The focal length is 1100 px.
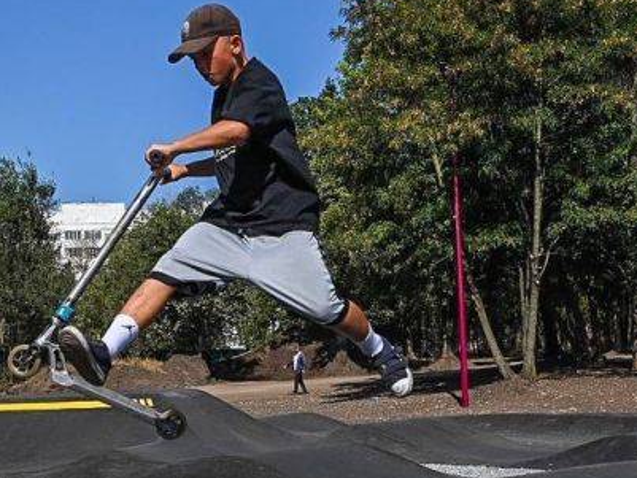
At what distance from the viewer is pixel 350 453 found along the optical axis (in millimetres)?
10740

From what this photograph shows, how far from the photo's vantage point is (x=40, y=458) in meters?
13.5

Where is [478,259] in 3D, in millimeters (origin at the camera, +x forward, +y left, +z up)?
(28936, -4147, -540)

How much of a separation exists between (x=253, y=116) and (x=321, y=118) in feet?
112

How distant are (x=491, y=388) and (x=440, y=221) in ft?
13.5

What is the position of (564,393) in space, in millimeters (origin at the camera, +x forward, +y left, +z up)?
(24295, -5333, -3352)

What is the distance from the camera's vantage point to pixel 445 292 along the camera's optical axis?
32.4 meters

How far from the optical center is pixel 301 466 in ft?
33.2

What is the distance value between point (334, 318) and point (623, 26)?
895 inches

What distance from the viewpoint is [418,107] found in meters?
23.7

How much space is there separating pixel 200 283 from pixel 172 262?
7.1 inches

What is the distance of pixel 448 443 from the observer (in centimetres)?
1552

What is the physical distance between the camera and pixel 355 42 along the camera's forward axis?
109 ft

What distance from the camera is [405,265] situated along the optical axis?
27857 mm

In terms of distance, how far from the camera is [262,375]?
52997mm

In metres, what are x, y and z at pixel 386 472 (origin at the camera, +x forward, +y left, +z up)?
(10.22, -0.63, -2.16)

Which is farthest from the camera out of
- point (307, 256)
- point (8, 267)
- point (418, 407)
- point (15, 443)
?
point (8, 267)

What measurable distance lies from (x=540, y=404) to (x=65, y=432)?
12.2 metres

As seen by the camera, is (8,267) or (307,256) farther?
(8,267)

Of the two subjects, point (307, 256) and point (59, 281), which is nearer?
point (307, 256)

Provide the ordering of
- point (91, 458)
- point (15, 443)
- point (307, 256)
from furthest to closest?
point (15, 443)
point (91, 458)
point (307, 256)

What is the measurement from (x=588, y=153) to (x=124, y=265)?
129 feet
